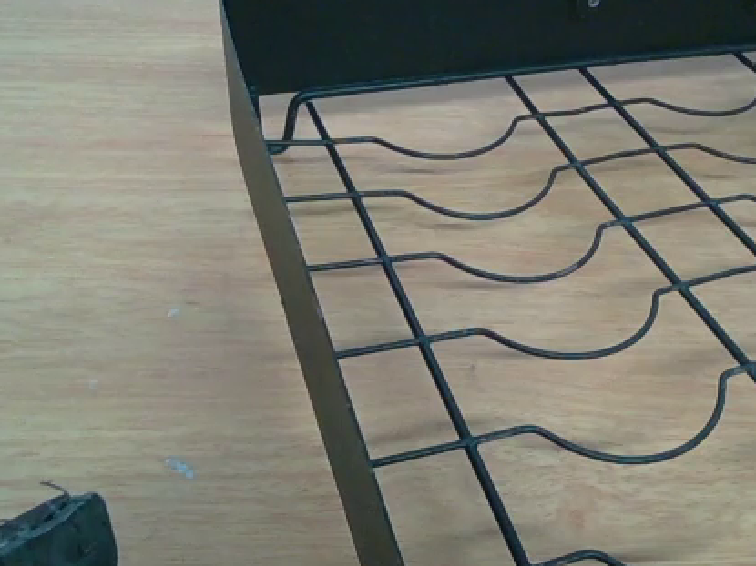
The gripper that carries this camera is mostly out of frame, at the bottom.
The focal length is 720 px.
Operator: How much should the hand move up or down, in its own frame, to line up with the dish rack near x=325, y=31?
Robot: Move the gripper 41 millimetres up.
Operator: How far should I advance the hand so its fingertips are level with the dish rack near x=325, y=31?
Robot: Around 223 millimetres to go.
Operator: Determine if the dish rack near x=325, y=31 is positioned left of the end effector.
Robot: yep
